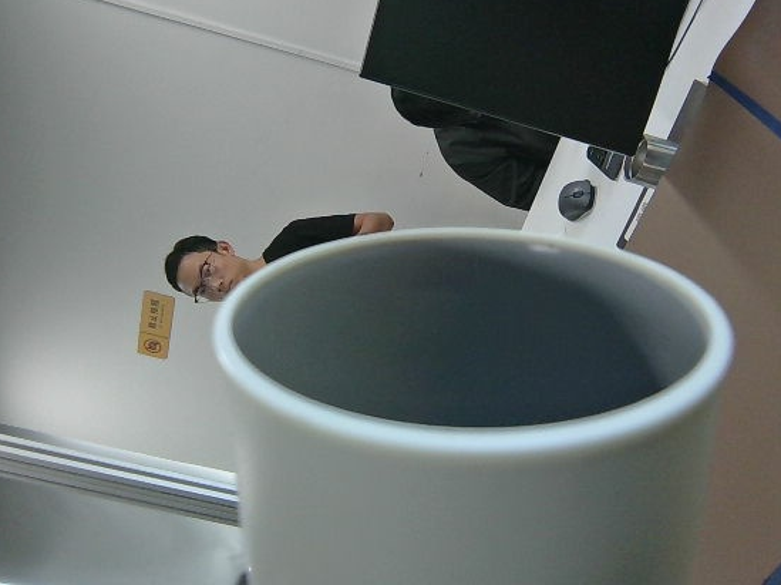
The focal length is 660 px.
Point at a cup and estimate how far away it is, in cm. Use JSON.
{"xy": [471, 406], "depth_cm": 15.0}
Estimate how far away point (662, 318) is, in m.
0.125
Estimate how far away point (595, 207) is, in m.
1.145
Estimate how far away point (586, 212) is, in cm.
118.2
